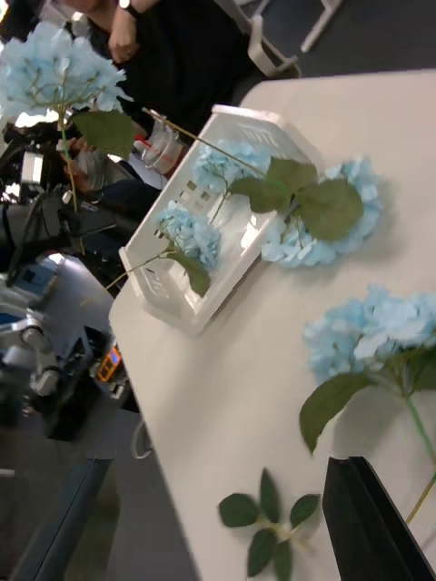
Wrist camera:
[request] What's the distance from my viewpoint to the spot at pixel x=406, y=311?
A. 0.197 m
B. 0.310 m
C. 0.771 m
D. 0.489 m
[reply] B.
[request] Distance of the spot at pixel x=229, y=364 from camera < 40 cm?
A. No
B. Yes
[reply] A.
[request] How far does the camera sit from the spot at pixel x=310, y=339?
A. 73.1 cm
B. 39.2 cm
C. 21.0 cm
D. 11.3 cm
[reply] B.
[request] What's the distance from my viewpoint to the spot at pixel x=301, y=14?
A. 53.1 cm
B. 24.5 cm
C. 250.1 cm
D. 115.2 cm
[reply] C.
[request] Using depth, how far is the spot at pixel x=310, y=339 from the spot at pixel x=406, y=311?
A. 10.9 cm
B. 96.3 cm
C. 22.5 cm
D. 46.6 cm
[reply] A.
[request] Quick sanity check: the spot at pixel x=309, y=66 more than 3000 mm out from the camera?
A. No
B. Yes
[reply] A.
